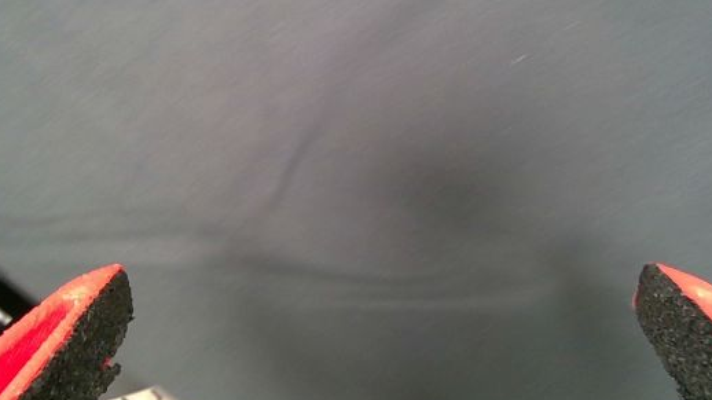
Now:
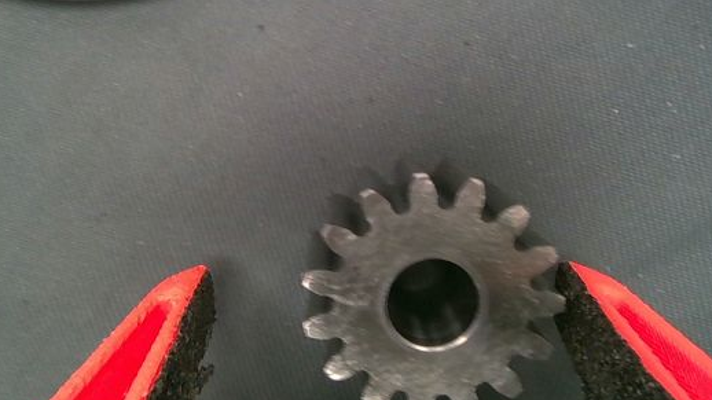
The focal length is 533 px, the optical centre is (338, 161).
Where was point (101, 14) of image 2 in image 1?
out of view
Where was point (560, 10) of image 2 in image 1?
out of view
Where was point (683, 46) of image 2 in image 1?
out of view
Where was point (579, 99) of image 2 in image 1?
out of view
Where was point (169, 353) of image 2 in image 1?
on the gripper
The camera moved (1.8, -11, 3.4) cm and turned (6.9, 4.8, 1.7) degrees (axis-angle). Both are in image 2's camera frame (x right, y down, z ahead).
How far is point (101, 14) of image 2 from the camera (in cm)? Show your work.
Same point in image 1: out of view, so can't triangulate
Depth by eye ≈ 10.2 cm
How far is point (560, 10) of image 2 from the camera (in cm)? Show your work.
Same point in image 1: out of view, so can't triangulate
Depth by eye ≈ 10.2 cm
